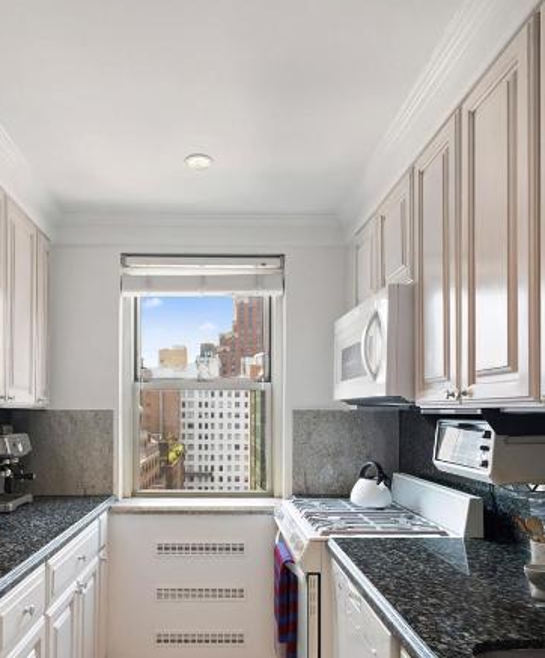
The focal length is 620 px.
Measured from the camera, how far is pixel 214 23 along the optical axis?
1.87 metres

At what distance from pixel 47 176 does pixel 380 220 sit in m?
1.53

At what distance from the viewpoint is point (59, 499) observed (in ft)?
10.4

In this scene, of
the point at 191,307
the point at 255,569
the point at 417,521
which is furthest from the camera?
the point at 191,307

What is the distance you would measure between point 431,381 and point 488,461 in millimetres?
345

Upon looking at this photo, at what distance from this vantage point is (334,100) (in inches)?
92.1

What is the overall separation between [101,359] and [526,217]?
8.14 feet

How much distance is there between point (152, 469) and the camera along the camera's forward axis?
3565 millimetres

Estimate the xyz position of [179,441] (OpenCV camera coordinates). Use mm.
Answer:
(-553, 675, 3623)

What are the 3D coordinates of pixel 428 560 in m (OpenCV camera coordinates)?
(0.47, 0.70, 1.83)

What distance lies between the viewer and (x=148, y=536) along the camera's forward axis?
3.09m

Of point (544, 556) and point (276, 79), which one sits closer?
point (544, 556)

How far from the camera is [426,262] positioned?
2219mm

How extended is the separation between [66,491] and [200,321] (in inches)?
48.9

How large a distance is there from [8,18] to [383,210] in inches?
62.9

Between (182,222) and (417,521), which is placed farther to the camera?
(182,222)

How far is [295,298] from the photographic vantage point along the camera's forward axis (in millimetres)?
3546

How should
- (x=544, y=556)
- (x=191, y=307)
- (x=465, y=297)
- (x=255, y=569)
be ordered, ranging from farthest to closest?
(x=191, y=307) > (x=255, y=569) > (x=465, y=297) > (x=544, y=556)

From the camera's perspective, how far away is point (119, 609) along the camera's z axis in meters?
3.02

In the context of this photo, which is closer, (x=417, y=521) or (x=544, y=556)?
(x=544, y=556)

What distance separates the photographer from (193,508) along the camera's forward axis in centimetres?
315

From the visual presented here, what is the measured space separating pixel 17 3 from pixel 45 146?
0.93m

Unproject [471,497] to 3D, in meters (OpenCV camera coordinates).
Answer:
(0.72, 0.61, 2.24)
